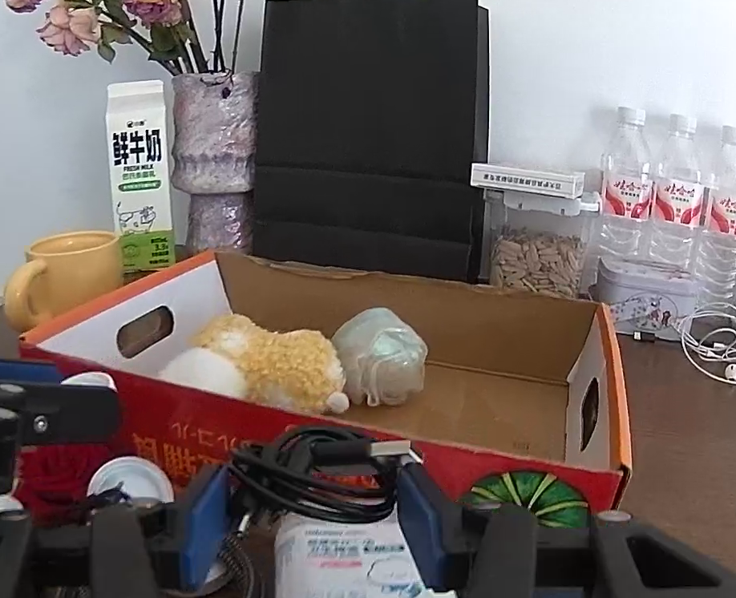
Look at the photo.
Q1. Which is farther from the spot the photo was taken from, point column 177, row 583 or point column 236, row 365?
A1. Point column 236, row 365

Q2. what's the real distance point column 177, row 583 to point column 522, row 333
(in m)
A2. 0.378 meters

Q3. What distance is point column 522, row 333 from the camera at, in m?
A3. 0.436 meters

